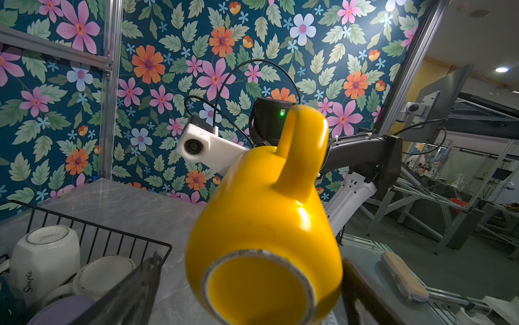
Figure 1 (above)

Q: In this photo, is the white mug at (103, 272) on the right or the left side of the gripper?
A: left
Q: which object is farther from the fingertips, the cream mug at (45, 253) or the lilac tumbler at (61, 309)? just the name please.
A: cream mug
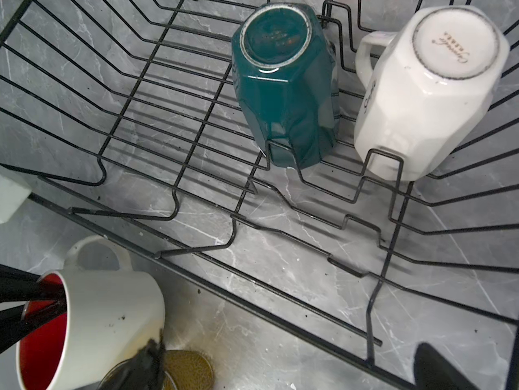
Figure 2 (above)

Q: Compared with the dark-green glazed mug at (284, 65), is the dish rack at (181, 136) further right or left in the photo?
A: left
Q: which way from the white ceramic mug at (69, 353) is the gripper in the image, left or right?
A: right
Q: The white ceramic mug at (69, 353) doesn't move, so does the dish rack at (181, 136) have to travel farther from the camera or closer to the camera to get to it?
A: closer
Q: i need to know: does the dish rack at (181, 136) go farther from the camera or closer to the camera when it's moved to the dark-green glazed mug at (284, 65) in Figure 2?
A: closer
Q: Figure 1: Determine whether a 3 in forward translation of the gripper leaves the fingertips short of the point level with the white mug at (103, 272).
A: yes
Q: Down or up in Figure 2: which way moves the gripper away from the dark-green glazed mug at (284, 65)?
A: down
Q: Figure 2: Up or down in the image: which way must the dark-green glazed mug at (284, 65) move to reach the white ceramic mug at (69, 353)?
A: down
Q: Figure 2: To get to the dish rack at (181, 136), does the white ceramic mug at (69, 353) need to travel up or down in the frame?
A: up
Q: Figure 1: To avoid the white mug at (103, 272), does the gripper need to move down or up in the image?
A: up
